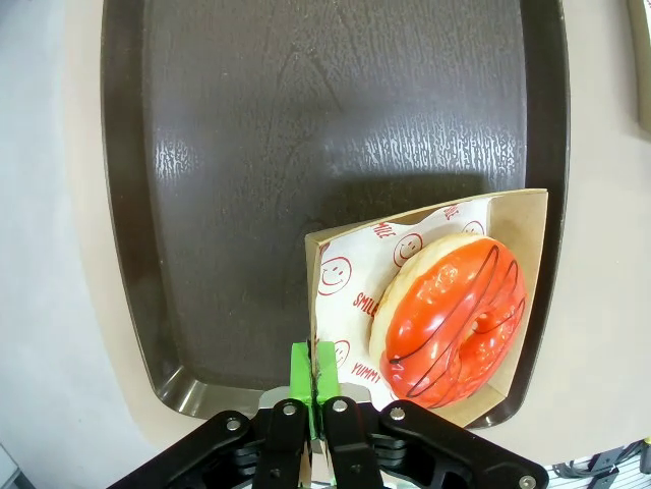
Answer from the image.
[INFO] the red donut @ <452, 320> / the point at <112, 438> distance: 45 cm
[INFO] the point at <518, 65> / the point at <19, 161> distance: 40 cm
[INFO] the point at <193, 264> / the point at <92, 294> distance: 11 cm
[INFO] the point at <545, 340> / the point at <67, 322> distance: 42 cm
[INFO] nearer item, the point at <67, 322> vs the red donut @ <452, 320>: The red donut @ <452, 320>
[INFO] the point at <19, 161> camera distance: 24 cm
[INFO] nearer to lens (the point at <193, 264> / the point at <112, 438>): The point at <193, 264>
